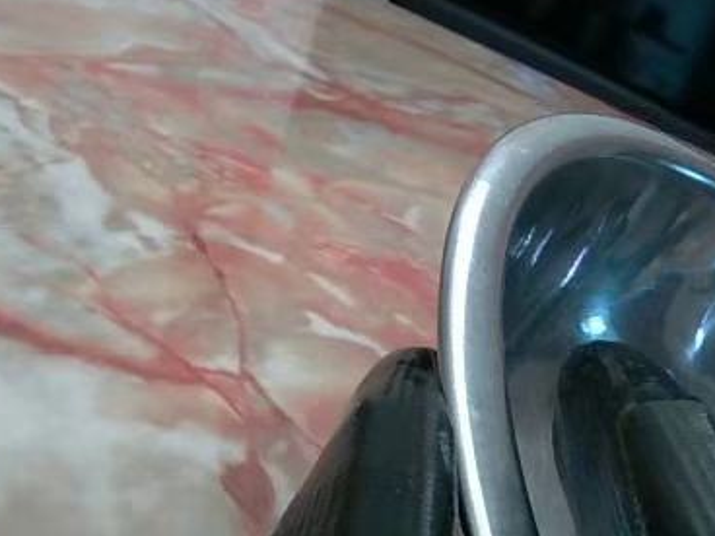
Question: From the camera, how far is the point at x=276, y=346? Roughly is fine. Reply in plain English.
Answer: Depth: 28 cm.

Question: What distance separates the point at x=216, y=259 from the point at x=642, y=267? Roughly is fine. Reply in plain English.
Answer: 19 cm or so.

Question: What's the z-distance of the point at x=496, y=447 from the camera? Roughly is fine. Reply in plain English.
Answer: Its depth is about 8 cm.

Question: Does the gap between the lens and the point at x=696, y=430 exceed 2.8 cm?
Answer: Yep

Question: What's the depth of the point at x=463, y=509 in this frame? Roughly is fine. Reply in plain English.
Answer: I'd say 7 cm.

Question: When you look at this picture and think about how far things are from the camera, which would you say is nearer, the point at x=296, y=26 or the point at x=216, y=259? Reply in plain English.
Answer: The nearer one is the point at x=216, y=259.

